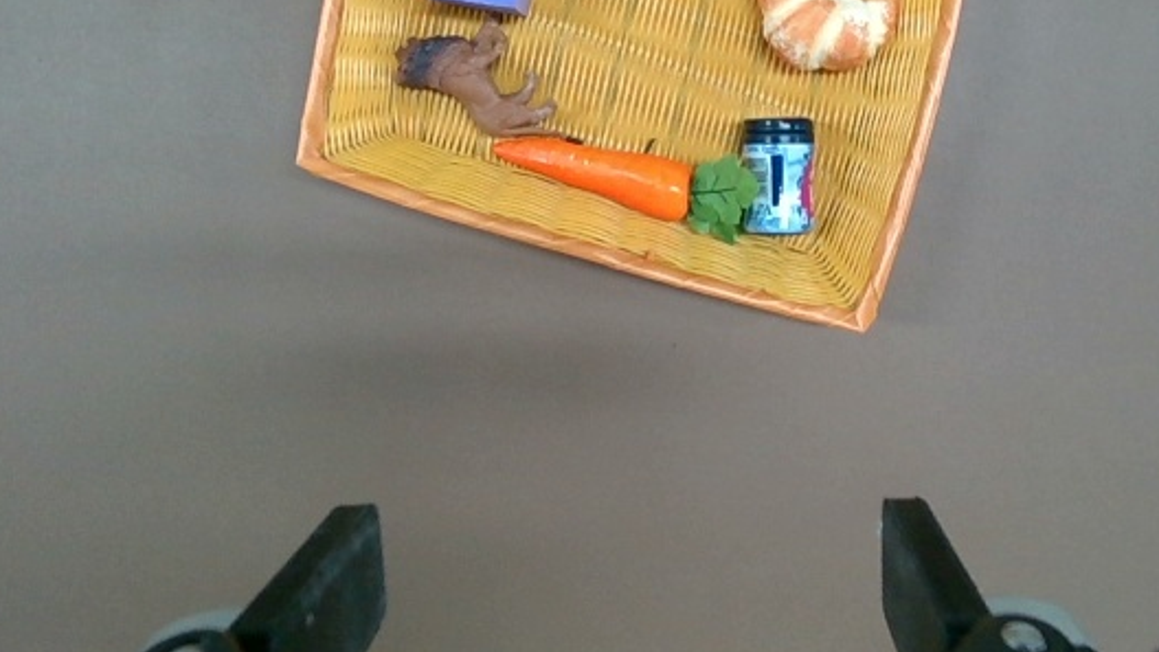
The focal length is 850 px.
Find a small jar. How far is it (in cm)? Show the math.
Pixel: (778, 150)
Edges: (778, 119), (778, 233)
Apparent size = 233 - 119 = 114 px
True size ≈ 7.7 cm
Distance = focal length * true size / apparent size = 850 * 7.7 / 114 = 57.4 cm
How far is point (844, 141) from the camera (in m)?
0.606
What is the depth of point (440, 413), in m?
0.620
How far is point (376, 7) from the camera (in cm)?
56.6
